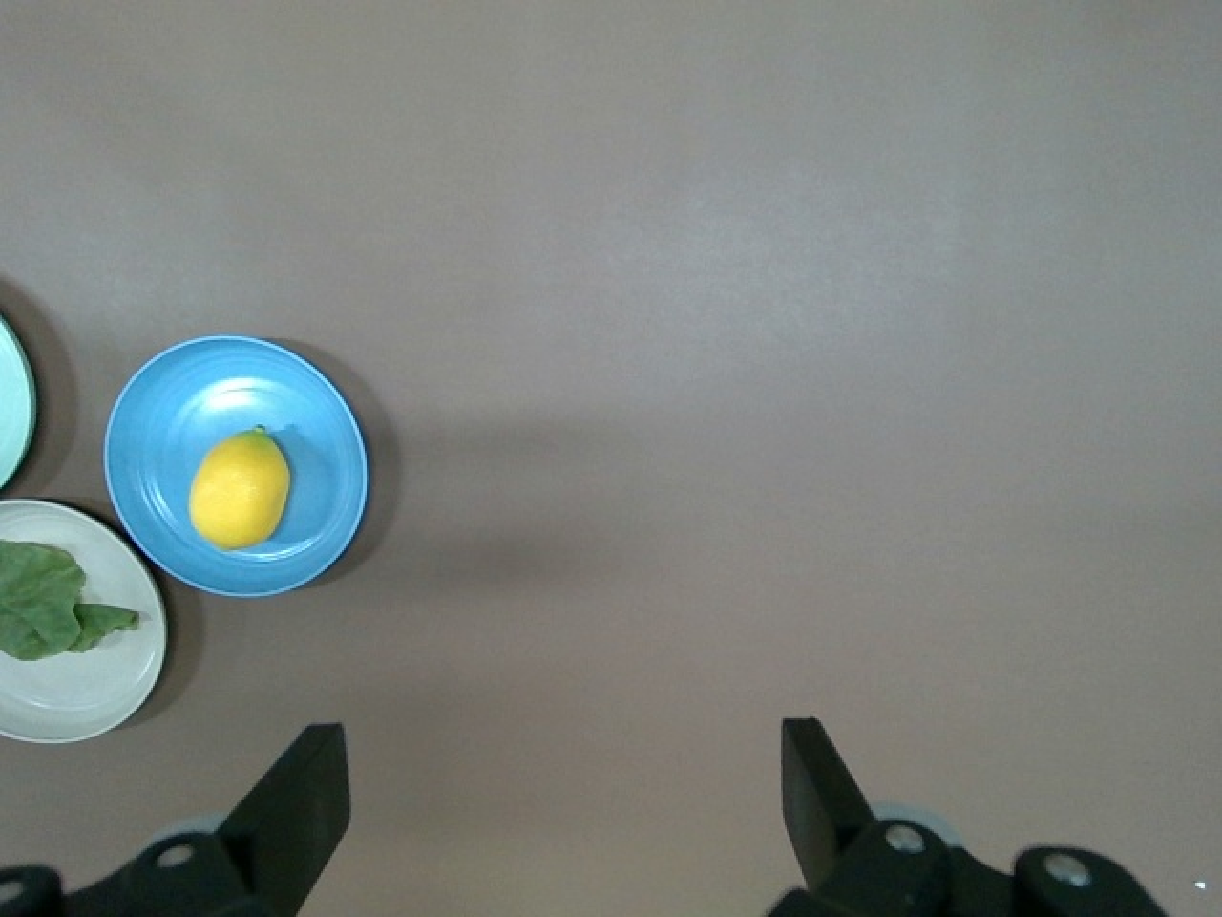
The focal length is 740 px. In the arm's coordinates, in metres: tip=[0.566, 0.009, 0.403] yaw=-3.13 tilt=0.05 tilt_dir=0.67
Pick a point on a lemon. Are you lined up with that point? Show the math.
Lemon: at (239, 488)
Where the gripper would land: (618, 461)
Offset right in the image: about -0.262 m
Offset up in the image: about -0.006 m
Image right, in the arm's axes = (cos(yaw), sin(yaw)) = (cos(-3.13), sin(-3.13)) = (-1.000, -0.012)
Image up, in the arm's axes = (-sin(yaw), cos(yaw)) = (0.012, -1.000)
Move = offset right * image right + offset up * image up = -0.262 * (-1.000, -0.012) + (-0.006) * (0.012, -1.000) = (0.262, 0.009) m
Goal = tip + move = (0.566, 0.009) + (0.262, 0.009) = (0.828, 0.018) m
Distance to move = sqrt(0.262^2 + 0.009^2) = 0.262 m
Lined up (within 0.02 m)? 0.262 >= 0.02, so no
